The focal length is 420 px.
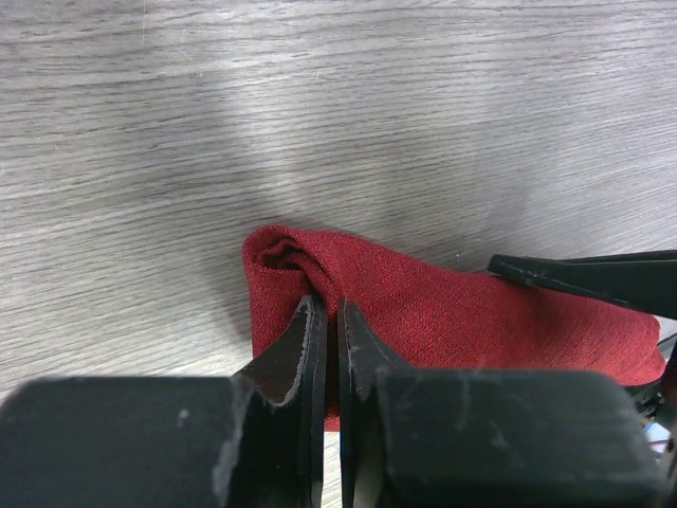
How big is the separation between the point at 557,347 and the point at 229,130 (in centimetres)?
16.1

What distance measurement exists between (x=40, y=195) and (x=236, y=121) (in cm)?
5.6

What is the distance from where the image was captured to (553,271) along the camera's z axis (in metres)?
0.160

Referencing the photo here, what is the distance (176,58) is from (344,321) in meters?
0.084

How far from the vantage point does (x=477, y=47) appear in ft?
0.496

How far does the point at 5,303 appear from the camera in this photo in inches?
4.60

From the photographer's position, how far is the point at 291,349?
3.65 inches

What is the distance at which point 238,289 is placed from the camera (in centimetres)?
15.1

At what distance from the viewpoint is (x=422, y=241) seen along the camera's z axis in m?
0.184

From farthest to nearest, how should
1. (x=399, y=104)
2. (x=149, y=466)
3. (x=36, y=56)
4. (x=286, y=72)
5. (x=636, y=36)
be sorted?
1. (x=636, y=36)
2. (x=399, y=104)
3. (x=286, y=72)
4. (x=36, y=56)
5. (x=149, y=466)

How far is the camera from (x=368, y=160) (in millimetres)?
152

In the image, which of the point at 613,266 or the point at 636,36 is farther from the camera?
the point at 636,36

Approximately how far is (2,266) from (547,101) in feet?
0.683

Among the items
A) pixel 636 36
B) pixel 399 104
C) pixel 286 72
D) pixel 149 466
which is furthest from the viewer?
pixel 636 36

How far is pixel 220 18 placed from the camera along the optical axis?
0.360 feet

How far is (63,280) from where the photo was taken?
0.121m

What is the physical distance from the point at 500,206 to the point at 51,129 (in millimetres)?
177

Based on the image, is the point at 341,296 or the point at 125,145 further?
the point at 341,296

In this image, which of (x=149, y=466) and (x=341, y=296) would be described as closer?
(x=149, y=466)

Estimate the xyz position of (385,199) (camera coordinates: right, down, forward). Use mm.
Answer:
(18, -22, 163)

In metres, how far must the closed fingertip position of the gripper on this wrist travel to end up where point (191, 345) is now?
0.053

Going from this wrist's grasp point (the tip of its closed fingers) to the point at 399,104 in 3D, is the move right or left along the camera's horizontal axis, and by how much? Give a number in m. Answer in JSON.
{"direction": "right", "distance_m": 0.025}

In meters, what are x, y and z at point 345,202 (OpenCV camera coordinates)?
(0.002, -0.020, 0.155)

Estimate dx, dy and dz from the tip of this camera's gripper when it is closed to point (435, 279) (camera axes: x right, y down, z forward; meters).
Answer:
(0.042, -0.009, 0.018)

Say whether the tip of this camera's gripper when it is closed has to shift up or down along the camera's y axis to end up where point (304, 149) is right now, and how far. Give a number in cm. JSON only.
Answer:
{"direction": "up", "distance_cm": 5.4}

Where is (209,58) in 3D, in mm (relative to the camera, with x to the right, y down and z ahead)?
(-36, -54, 113)
